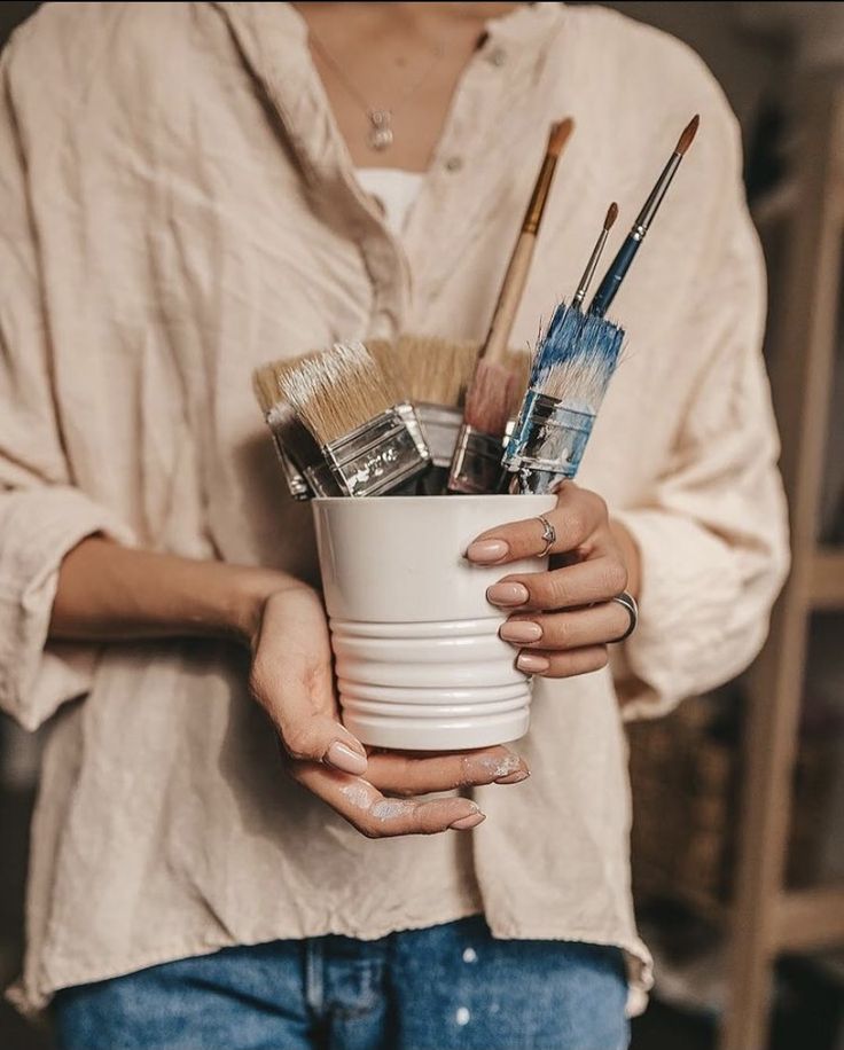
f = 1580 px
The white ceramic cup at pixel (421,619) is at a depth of 79.6 cm.
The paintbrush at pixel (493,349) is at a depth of 85.8 cm.
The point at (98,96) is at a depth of 100.1 cm.
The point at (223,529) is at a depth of 99.1 cm.
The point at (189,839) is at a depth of 96.2 cm.
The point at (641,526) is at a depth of 100.7 cm.
